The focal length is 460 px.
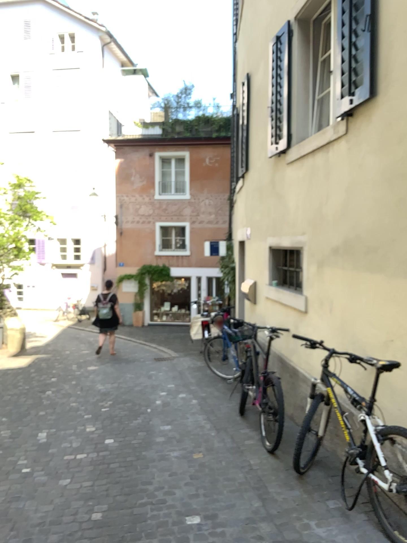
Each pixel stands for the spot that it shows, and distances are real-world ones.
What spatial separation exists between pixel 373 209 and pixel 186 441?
2653mm

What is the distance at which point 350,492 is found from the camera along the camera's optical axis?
310cm

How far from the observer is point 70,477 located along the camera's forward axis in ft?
11.8

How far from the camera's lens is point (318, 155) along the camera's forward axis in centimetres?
413

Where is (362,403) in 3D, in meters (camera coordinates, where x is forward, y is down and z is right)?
(2.93, 0.85, 1.01)

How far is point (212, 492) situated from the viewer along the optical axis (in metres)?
3.27

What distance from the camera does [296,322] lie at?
469 cm

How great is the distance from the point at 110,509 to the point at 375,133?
313 centimetres

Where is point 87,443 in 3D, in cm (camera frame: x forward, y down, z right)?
(431, 163, -110)

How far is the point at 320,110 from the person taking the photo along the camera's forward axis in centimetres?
453

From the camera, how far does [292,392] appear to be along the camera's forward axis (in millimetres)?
4727

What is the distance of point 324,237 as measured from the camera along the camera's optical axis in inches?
158

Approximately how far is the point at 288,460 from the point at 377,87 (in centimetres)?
292

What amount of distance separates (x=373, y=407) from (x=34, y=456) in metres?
2.92

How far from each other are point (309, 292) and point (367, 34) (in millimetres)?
2198

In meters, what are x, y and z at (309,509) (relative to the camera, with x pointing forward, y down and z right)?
(2.98, 1.55, 0.68)

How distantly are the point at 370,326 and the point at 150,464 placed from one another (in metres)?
2.09

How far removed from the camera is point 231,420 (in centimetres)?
485
